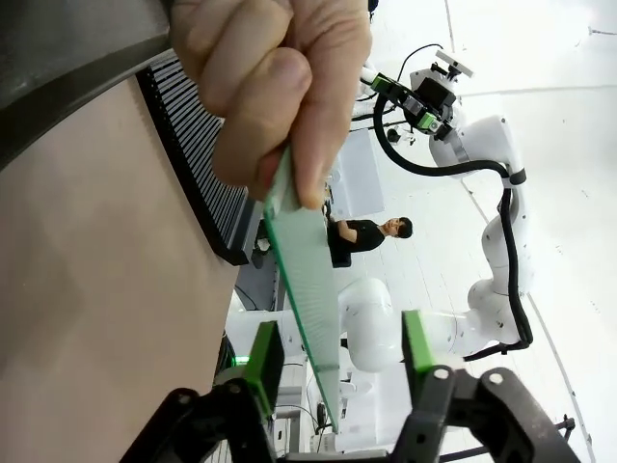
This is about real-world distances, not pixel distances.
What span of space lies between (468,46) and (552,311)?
3.09m

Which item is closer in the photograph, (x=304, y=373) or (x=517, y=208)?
(x=517, y=208)

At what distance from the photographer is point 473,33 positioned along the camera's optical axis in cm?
327.6

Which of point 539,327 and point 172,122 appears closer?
point 172,122

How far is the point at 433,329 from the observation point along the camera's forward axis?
28.58 inches

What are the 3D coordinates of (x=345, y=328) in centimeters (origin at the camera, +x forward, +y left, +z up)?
(74.5, -8.0, -20.1)

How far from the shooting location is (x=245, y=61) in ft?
0.38

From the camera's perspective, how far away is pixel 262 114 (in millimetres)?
121

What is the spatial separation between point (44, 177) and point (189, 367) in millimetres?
282

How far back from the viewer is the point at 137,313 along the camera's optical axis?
322 mm

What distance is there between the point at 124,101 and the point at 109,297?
0.722ft

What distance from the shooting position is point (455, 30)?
328.2 centimetres

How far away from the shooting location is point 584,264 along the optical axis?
3.17 meters

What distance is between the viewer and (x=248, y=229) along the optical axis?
58.5 centimetres

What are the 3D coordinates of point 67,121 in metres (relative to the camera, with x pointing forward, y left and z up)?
(0.249, 0.218, 0.104)

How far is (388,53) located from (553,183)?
308.1 centimetres

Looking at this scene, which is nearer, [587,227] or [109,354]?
[109,354]

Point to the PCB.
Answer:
(303,269)
